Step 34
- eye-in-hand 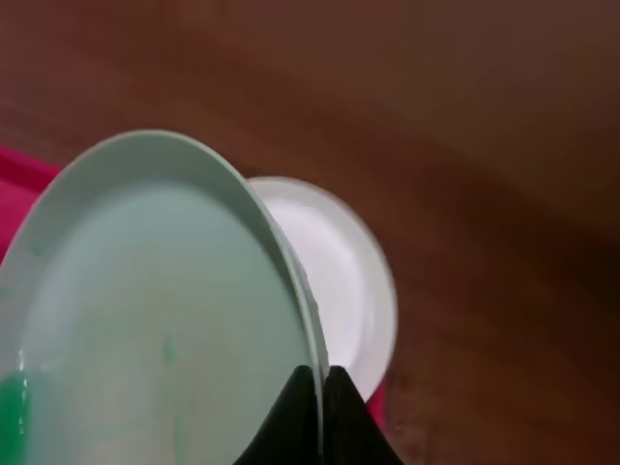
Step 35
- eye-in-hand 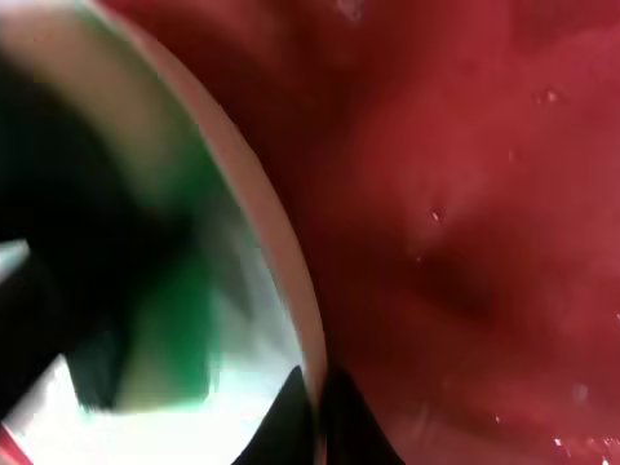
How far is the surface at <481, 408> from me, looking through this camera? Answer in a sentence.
The camera is separated from the surface at <481, 408> by 8.4 cm.

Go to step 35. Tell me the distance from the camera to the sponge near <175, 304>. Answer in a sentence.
From the lens, the sponge near <175, 304> is about 12.1 cm away.

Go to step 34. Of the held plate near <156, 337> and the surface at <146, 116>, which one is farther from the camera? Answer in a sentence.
Measured from the camera, the farther of the surface at <146, 116> and the held plate near <156, 337> is the surface at <146, 116>.

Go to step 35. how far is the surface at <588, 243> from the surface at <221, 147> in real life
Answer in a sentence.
The estimated distance from the surface at <588, 243> to the surface at <221, 147> is 7.0 cm.

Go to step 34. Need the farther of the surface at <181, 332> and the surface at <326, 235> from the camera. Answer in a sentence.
Ranking the surface at <181, 332> and the surface at <326, 235> by depth, the farther comes out as the surface at <326, 235>.

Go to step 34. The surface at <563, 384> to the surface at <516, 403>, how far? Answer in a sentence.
A straight line from the surface at <563, 384> to the surface at <516, 403> would be 10.3 cm long.

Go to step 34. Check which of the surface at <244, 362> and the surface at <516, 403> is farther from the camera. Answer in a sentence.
Comparing how far the surface at <244, 362> and the surface at <516, 403> are from the camera, the farther is the surface at <516, 403>.

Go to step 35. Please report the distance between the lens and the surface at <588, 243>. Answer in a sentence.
The z-distance from the camera to the surface at <588, 243> is 6.5 cm.

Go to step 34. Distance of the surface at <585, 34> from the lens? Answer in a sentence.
Seen from the camera, the surface at <585, 34> lies at a depth of 42.3 cm.

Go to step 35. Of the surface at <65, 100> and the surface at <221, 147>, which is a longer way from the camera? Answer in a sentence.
Of the surface at <65, 100> and the surface at <221, 147>, the more remote from the camera is the surface at <65, 100>.

